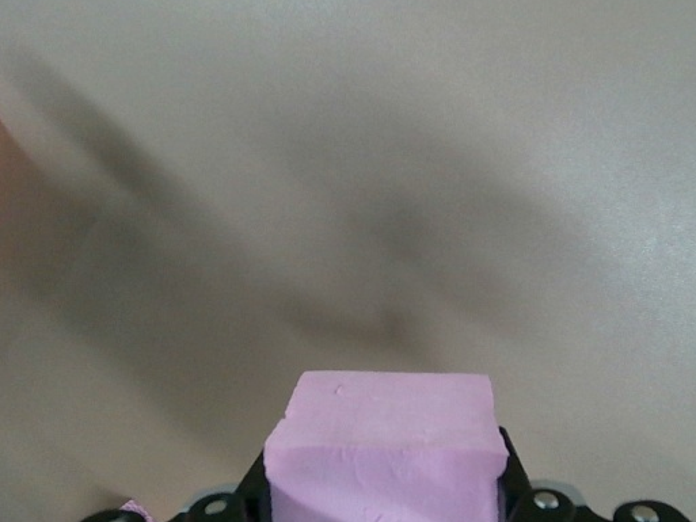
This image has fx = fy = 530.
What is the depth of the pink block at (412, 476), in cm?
12.8
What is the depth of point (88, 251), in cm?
37.3
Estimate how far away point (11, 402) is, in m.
0.403
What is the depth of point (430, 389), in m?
0.158
